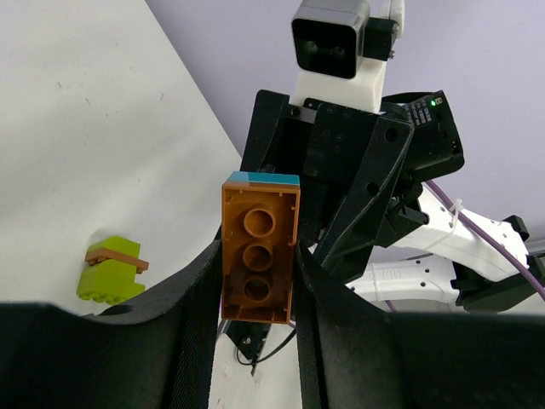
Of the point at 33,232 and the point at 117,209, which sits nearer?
the point at 33,232

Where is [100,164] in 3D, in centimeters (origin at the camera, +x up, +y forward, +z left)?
(5.5, 42.9, 22.2)

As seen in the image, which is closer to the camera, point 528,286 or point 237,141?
point 528,286

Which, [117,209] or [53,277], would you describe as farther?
[117,209]

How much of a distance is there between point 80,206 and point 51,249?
6.2cm

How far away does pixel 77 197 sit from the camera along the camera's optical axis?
0.39 m

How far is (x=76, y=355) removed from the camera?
0.04 m

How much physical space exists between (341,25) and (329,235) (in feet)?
0.37

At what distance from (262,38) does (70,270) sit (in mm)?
505

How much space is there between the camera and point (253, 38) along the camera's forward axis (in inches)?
24.50

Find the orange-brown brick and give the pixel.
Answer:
(258, 256)

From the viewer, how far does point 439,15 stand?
53.2cm

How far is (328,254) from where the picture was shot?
17.6cm

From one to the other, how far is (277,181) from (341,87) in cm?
10.7

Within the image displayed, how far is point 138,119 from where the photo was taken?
0.51 m

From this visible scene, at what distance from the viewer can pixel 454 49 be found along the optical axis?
1.821ft

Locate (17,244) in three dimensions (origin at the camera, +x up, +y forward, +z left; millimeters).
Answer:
(-37, 323, 249)

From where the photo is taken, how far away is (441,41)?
0.55 metres
